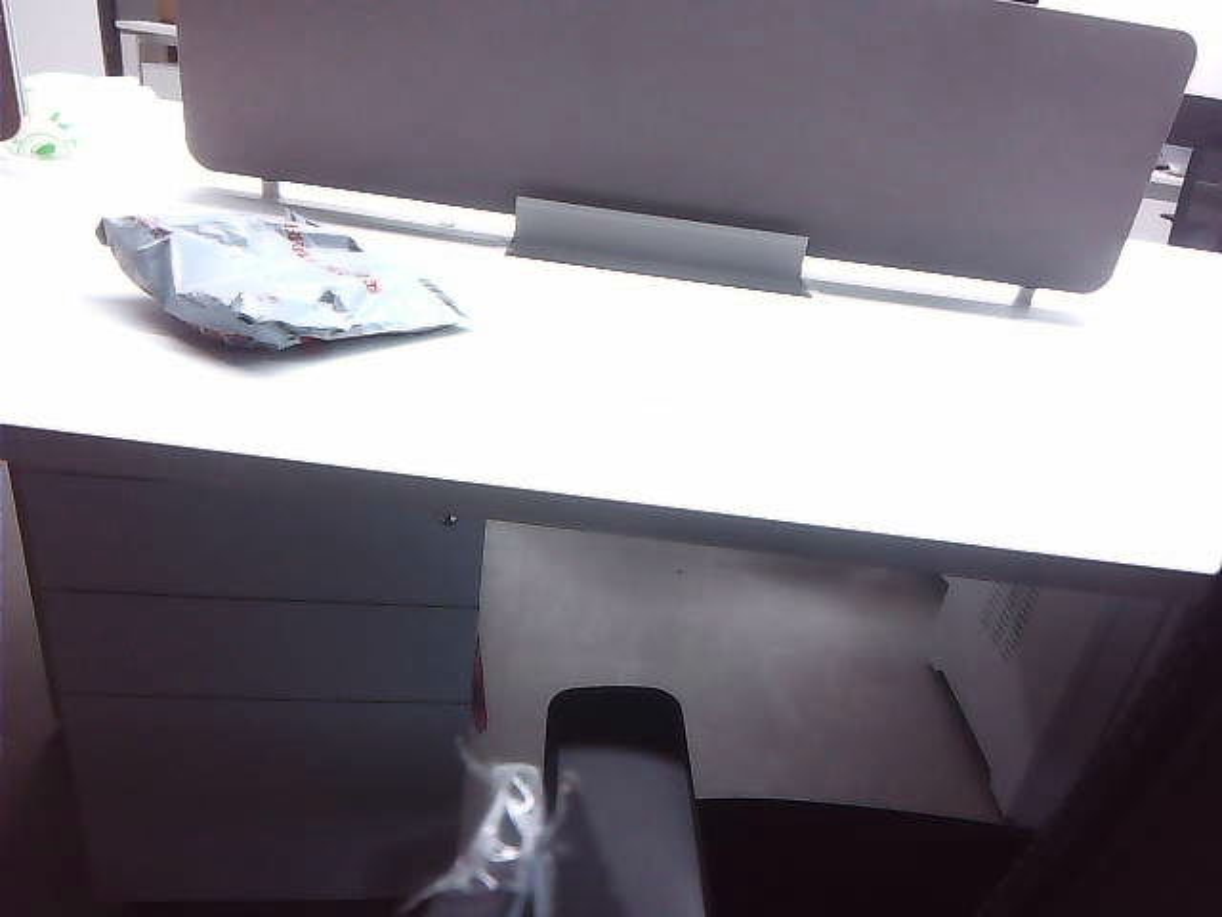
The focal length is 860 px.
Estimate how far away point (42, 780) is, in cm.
118.2
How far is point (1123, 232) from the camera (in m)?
1.126
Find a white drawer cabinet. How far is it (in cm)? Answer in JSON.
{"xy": [249, 667], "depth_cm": 90.6}
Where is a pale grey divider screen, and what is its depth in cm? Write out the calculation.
Location: (671, 132)
Endpoints: (181, 94), (1152, 165)
Size in pixels = sqrt((1152 - 181)**2 + (165 - 94)**2) = 974 px
Physical size ~ 120.3 cm
Depth = focal length * physical size / size in pixels = 860 * 120.3 / 974 = 106.2 cm
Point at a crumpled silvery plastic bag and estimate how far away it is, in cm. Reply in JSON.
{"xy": [275, 281], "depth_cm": 69.4}
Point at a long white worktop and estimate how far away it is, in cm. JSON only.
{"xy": [671, 411], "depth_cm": 66.5}
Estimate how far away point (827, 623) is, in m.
1.703
